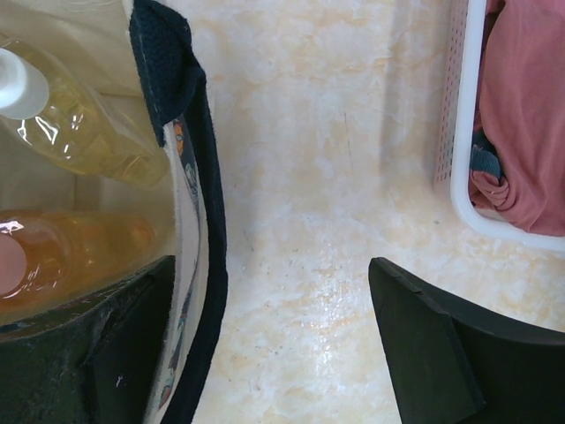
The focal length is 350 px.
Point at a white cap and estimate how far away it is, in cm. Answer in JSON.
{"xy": [24, 87], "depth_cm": 16.7}
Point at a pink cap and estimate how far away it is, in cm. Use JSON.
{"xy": [16, 267], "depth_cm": 16.1}
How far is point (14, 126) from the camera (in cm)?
18.6
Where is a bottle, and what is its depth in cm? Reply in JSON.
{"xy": [57, 117], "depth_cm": 19.2}
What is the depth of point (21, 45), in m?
0.185
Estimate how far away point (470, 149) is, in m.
0.267
